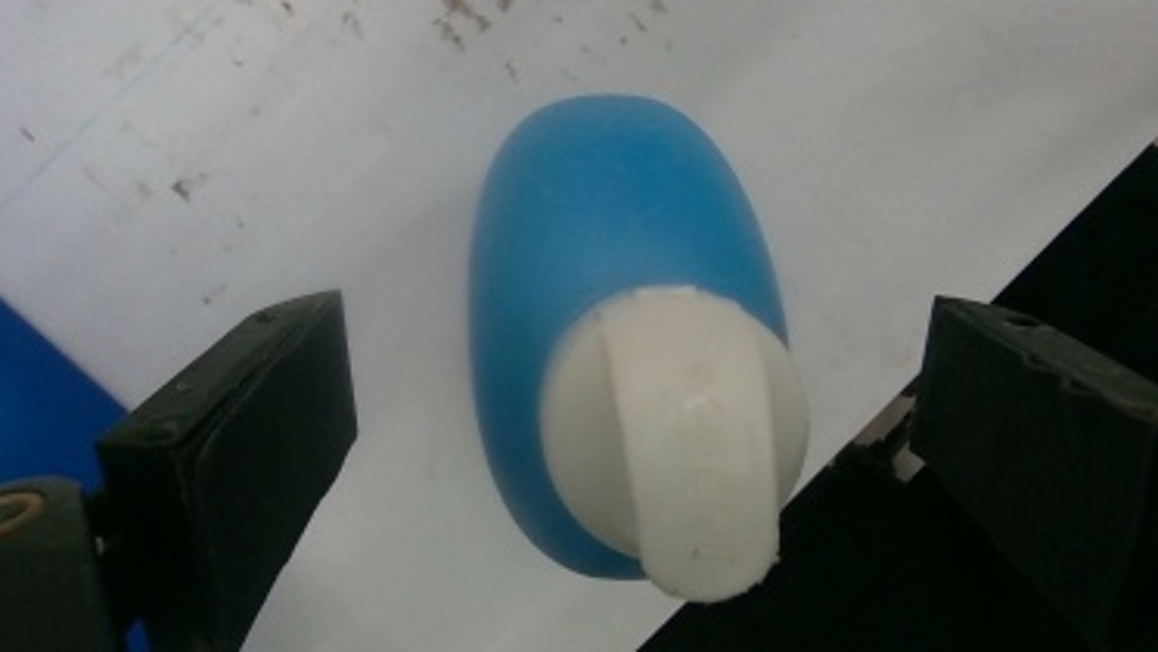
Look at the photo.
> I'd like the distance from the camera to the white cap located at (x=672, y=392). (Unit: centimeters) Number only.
7.4
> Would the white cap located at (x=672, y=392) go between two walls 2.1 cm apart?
no
